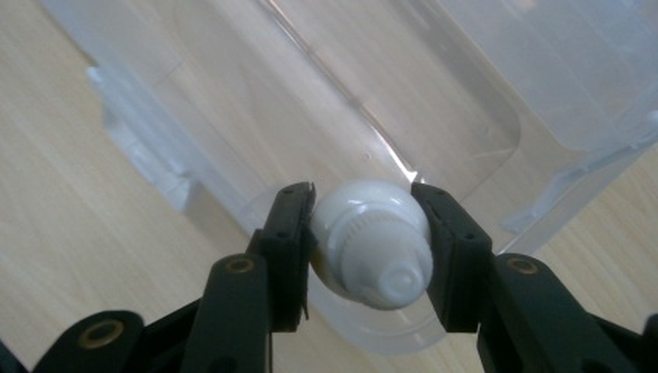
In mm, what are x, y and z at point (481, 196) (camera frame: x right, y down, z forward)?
(113, 7, 246)

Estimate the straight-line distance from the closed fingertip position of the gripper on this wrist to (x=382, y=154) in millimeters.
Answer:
139

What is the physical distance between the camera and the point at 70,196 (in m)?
0.242

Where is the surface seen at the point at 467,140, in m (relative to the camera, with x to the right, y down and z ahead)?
(0.103, -0.034, 0.246)

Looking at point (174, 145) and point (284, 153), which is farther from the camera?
point (284, 153)

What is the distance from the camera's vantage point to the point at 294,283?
0.075m

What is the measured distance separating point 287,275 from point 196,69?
0.703 feet

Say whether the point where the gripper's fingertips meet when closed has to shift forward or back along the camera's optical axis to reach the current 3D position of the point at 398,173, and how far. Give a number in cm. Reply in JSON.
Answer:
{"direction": "forward", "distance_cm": 13.3}

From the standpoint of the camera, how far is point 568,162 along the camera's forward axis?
0.813ft

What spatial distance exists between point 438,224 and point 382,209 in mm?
15

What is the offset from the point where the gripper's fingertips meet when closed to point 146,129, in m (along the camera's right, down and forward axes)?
(-0.088, -0.033, 0.033)

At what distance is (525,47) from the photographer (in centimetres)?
24.6

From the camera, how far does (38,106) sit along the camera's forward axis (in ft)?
0.791

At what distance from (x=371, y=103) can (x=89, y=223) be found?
22.2 cm

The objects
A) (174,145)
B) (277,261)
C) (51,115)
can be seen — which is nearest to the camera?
(277,261)

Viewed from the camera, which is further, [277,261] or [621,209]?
[621,209]

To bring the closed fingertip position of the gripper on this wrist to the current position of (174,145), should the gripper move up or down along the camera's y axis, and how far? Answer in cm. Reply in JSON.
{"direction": "up", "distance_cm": 2.7}

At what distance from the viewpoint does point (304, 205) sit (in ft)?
0.309

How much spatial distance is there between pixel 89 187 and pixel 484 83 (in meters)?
0.297

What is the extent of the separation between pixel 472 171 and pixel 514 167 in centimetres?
3.2

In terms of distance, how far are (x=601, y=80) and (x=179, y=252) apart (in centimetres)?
33.5

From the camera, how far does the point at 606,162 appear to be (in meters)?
0.249

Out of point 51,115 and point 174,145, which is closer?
point 174,145

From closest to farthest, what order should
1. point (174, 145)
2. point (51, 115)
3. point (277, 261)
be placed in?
point (277, 261)
point (174, 145)
point (51, 115)

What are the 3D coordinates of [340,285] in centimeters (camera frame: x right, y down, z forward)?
(0.3, 2.3, 7.8)

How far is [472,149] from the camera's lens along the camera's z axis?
9.67 inches

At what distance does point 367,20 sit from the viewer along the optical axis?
0.798 ft
